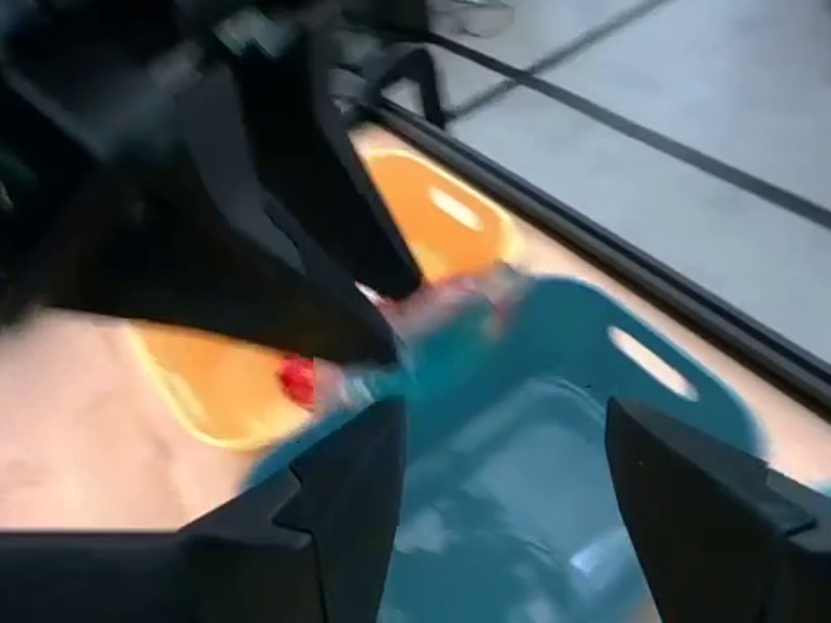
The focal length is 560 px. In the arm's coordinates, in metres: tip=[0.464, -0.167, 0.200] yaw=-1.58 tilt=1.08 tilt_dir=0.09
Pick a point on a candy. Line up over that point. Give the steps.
Candy: at (449, 308)
Where the gripper would land: below the image
Gap right in the image: about -0.033 m
Gap up in the image: about 0.128 m
Image right, in the arm's axes = (cos(yaw), sin(yaw)) = (cos(-1.58), sin(-1.58)) = (-0.009, -1.000)
Image up, in the arm's axes = (-sin(yaw), cos(yaw)) = (1.000, -0.009)
Move = gap right * image right + gap up * image up = -0.033 * (-0.009, -1.000) + 0.128 * (1.000, -0.009) = (0.128, 0.032) m
New position = tip + move = (0.464, -0.167) + (0.128, 0.032) = (0.592, -0.135) m
Length of the move = sqrt(0.128^2 + 0.032^2) = 0.132 m
Lined up before moving (within 0.02 m)? 0.132 >= 0.02, so no
